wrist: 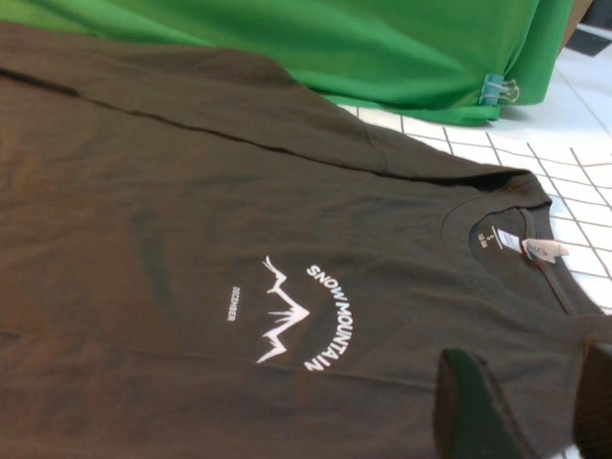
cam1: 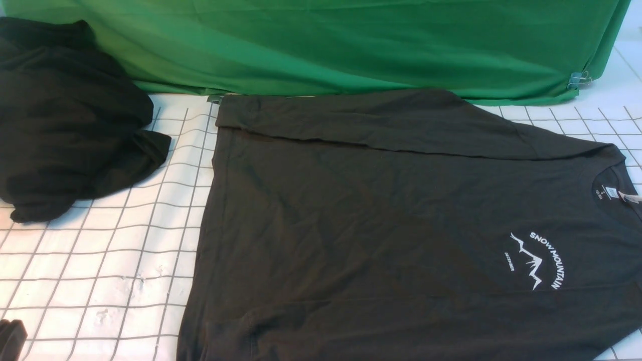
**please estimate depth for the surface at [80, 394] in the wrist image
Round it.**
11 inches

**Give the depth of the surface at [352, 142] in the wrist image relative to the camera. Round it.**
22 inches

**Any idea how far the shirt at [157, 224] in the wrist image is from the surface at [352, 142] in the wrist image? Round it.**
9 inches

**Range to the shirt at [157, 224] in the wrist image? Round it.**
16 inches

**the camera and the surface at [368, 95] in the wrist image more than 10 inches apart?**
Yep

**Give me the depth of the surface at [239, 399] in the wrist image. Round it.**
12 inches

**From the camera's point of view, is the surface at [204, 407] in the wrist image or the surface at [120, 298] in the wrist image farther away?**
The surface at [120, 298] in the wrist image

